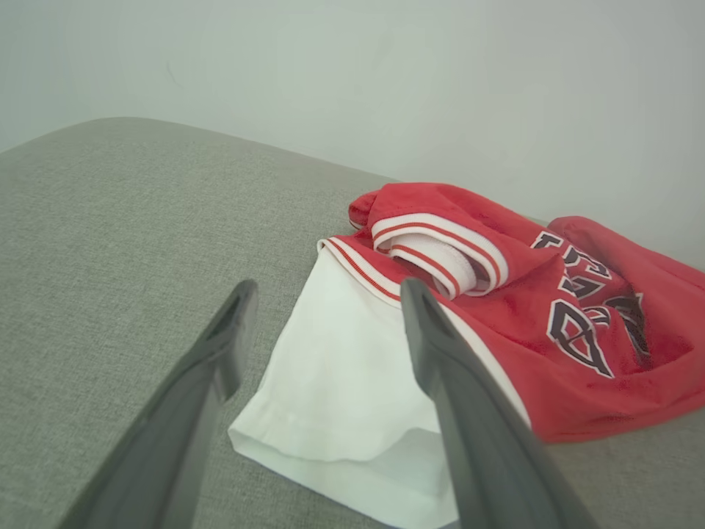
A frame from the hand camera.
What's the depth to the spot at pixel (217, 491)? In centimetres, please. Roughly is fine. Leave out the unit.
14

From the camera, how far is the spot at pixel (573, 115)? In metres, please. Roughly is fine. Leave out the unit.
0.57

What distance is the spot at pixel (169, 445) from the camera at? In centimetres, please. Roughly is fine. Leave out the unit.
6

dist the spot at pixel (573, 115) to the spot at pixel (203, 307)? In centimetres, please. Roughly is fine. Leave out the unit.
62

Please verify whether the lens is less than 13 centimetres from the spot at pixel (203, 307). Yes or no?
no

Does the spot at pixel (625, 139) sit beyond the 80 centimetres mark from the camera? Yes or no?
no

